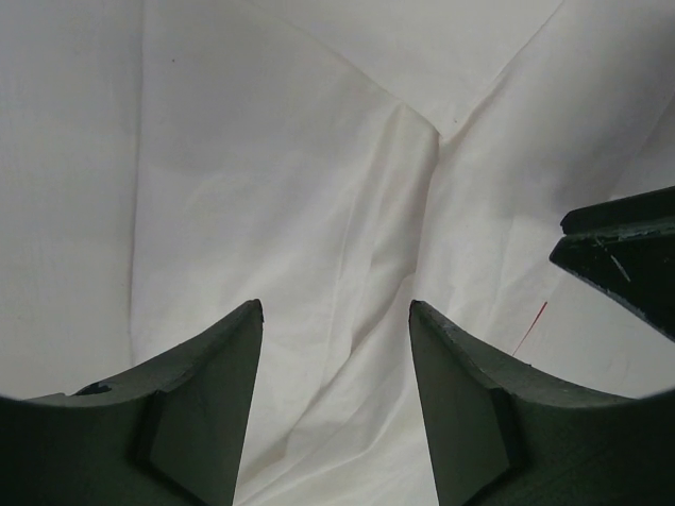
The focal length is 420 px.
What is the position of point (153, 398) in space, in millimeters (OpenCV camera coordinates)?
(-29, 23, 65)

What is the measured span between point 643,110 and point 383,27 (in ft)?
0.435

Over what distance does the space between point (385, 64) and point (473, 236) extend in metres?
0.100

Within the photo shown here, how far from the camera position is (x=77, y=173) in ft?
0.666

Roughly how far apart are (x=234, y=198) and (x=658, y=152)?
220 mm

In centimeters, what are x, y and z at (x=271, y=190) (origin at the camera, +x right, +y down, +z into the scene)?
(-3.4, -3.2, 21.3)

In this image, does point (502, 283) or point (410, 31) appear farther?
point (502, 283)

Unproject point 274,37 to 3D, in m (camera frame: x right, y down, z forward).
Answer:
(-0.028, -0.095, 0.184)

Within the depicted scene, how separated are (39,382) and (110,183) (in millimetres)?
144

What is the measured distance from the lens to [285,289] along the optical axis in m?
0.239

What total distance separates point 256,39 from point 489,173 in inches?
5.00

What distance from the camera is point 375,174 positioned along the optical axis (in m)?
0.214

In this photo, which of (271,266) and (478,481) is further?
(271,266)

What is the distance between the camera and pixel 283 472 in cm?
29.0

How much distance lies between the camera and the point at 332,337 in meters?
0.256

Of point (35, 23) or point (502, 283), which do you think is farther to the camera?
point (502, 283)

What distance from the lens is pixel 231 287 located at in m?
0.236

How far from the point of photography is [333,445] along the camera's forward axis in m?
0.296

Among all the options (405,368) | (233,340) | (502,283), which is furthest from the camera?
(405,368)

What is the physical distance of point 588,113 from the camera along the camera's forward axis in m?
0.198

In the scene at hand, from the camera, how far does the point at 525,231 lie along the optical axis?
227 millimetres

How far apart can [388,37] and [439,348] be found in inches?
5.72

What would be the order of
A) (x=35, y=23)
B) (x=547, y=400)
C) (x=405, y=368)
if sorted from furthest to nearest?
(x=405, y=368) > (x=35, y=23) > (x=547, y=400)
